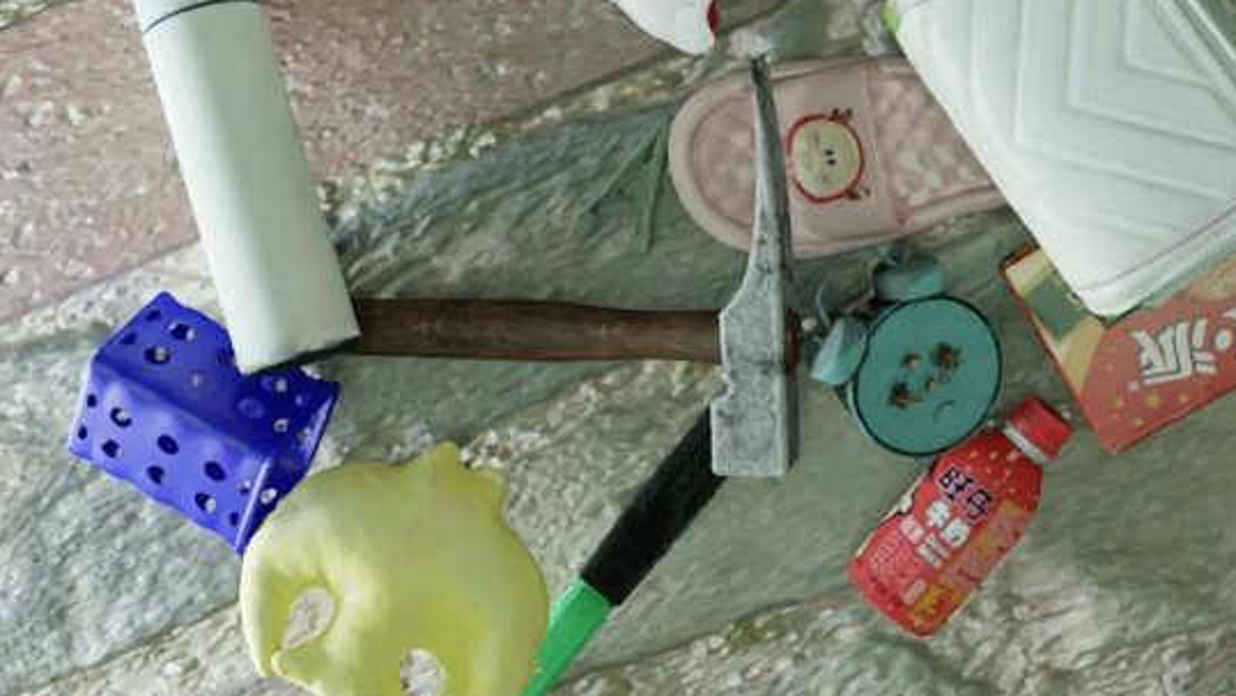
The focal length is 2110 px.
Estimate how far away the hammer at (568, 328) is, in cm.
112.4
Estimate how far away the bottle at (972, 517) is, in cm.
112.0
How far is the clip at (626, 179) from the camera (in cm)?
114.2
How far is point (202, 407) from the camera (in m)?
1.106
